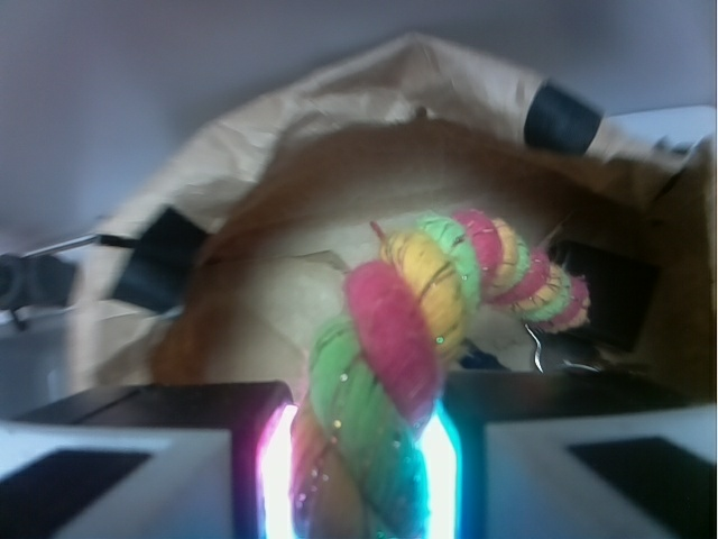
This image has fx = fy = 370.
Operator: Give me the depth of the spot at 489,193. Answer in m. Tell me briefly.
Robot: About 0.21m.
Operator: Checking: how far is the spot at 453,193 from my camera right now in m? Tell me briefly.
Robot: Close to 0.21m.
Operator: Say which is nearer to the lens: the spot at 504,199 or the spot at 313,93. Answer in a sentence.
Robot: The spot at 313,93 is closer.
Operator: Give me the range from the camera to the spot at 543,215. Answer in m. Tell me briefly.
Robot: 0.20m.
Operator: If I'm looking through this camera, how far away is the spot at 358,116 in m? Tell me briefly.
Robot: Close to 0.17m.
